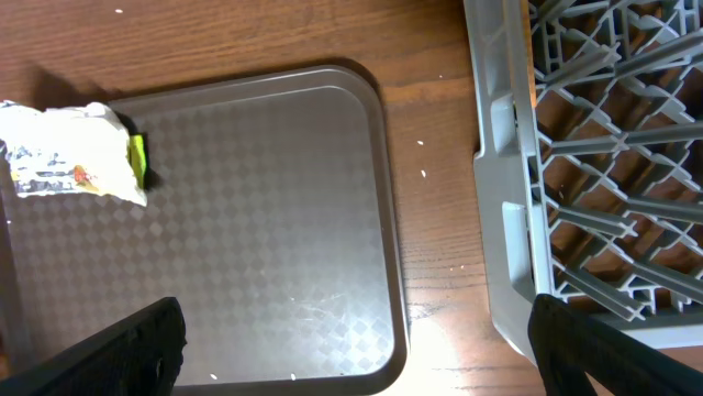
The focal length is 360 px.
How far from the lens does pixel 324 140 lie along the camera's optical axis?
32.3 cm

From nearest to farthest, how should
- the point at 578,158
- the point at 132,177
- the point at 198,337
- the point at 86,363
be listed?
the point at 86,363, the point at 578,158, the point at 132,177, the point at 198,337

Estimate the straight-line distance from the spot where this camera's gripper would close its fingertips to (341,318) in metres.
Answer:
0.251

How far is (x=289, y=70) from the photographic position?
321 millimetres

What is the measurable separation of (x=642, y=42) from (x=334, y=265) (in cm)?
31.0

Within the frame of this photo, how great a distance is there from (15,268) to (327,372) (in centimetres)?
34.1

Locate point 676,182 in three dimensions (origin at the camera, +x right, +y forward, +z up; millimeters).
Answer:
(267, 288, 12)

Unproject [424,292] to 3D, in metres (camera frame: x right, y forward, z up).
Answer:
(0.070, 0.325, -0.087)

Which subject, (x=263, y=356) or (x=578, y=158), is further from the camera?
(x=263, y=356)

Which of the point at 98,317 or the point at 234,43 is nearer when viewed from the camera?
the point at 234,43

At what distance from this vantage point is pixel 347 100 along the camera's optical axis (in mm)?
318

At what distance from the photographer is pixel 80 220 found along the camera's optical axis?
0.356 metres

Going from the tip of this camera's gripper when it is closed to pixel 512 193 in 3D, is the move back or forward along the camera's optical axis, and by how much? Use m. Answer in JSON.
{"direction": "forward", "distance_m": 0.138}

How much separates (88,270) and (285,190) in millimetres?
223

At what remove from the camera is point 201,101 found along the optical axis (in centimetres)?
33.2

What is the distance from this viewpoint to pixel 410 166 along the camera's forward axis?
318 mm

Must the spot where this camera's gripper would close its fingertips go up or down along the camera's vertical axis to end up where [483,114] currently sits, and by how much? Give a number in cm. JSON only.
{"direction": "up", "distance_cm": 9.6}

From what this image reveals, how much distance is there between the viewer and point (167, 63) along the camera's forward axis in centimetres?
33.6

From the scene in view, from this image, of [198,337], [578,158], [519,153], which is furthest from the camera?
[198,337]

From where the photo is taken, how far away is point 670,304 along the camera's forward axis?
11.73 inches

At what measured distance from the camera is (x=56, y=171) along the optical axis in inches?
12.90

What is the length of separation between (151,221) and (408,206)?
24.9 cm

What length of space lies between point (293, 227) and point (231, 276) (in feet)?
0.261

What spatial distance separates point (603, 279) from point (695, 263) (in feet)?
0.233

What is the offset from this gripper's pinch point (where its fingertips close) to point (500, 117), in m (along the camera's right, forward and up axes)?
(0.104, 0.146, 0.089)

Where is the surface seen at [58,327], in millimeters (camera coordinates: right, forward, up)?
(-302, 368, -136)
